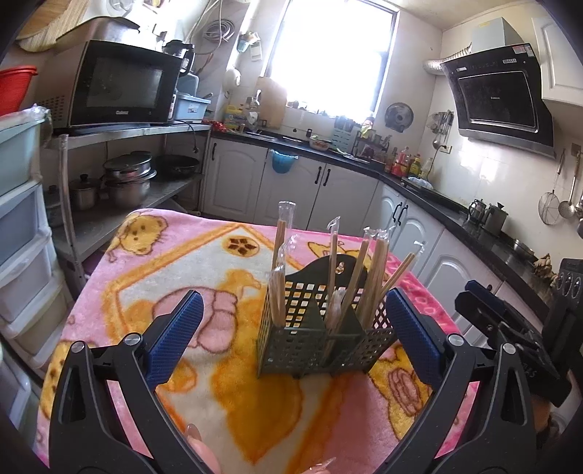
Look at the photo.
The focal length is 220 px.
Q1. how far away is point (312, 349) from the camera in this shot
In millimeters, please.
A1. 238 mm

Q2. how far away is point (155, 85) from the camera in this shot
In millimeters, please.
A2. 530 mm

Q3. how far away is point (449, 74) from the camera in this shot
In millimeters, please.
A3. 997 mm

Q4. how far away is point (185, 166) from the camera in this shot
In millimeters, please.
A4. 1237 mm

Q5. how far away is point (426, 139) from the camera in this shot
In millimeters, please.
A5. 1758 mm

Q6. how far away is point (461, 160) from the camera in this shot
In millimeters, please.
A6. 1290 mm

